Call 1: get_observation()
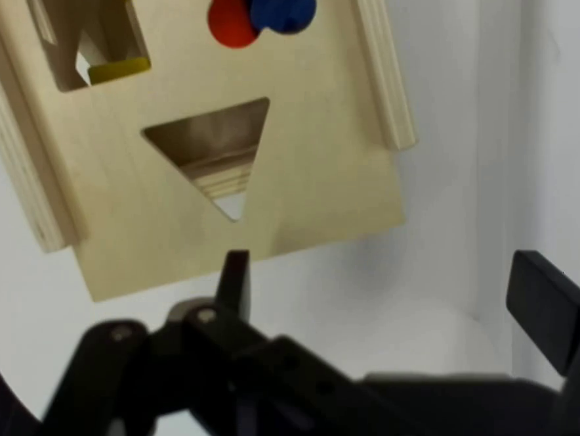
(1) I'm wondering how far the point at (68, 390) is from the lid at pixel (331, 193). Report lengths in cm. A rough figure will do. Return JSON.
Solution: {"answer_cm": 12}
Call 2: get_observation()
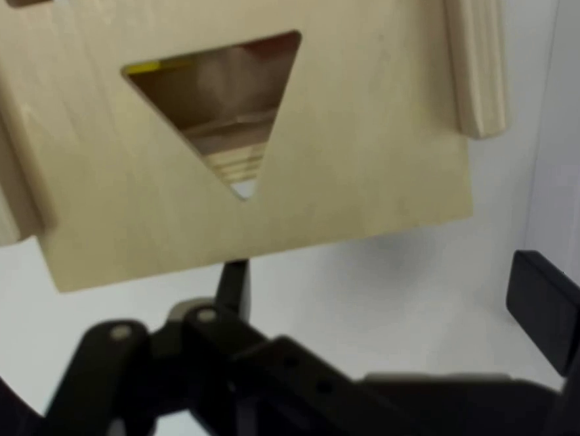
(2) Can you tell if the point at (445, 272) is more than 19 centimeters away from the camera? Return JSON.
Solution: {"answer": true}
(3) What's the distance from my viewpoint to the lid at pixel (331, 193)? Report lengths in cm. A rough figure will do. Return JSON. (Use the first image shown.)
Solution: {"answer_cm": 18}
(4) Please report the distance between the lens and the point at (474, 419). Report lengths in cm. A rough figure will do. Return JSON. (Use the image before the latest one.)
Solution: {"answer_cm": 9}
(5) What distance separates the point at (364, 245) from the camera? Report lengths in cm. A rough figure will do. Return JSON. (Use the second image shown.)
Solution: {"answer_cm": 28}
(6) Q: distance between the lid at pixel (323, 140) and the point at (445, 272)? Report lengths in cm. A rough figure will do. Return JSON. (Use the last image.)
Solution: {"answer_cm": 18}
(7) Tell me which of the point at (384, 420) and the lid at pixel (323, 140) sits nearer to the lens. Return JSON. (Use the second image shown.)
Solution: {"answer": "point at (384, 420)"}
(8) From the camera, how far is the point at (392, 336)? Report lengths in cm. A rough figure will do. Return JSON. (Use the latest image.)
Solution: {"answer_cm": 30}
